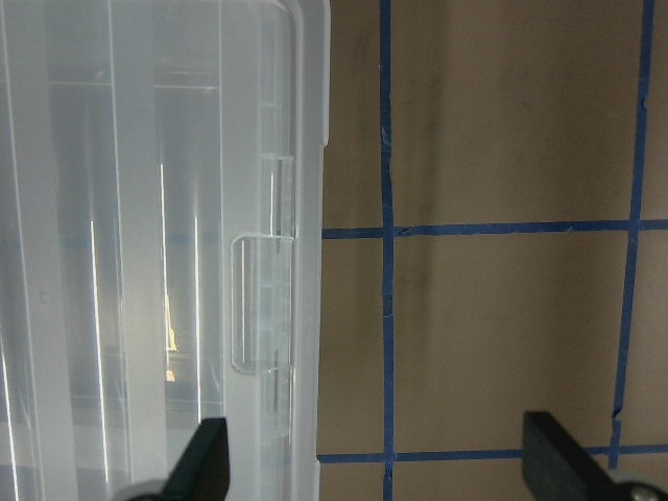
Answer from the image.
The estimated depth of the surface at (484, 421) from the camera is 50.1 centimetres.
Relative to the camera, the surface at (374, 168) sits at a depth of 45.3 centimetres.
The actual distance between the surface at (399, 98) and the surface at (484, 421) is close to 33.4 centimetres.
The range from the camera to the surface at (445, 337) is 48.4 centimetres.
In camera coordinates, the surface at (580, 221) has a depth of 46.3 centimetres.
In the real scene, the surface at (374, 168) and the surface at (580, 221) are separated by 20.4 centimetres, point to point.
